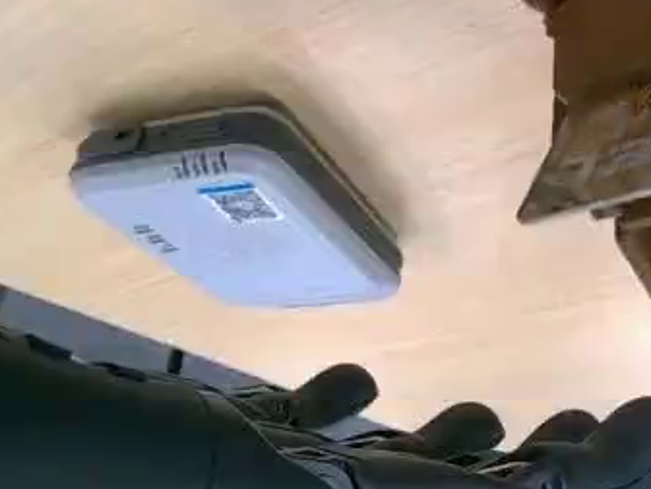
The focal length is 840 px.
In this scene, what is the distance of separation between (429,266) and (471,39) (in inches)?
6.29

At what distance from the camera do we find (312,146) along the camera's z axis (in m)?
0.308

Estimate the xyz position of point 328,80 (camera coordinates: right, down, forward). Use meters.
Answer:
(0.002, -0.053, 0.273)

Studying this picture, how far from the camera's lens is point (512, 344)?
18.51 inches

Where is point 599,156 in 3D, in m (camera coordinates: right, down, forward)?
(0.039, -0.013, 0.115)

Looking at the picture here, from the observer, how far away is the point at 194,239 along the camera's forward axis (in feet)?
1.074

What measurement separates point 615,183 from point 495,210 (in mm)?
229

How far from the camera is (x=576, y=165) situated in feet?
0.383

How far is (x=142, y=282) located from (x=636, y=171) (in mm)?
365

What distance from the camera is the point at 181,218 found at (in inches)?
12.33

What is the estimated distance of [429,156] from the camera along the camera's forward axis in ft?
1.000

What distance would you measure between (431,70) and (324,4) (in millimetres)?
41

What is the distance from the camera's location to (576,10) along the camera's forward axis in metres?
0.141

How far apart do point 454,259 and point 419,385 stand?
20.6 centimetres

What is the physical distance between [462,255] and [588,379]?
0.195 m

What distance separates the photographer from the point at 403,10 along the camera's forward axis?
9.39 inches

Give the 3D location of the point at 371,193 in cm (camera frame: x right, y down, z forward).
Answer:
(1.9, -2.0, 33.3)

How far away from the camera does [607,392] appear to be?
1.771 feet
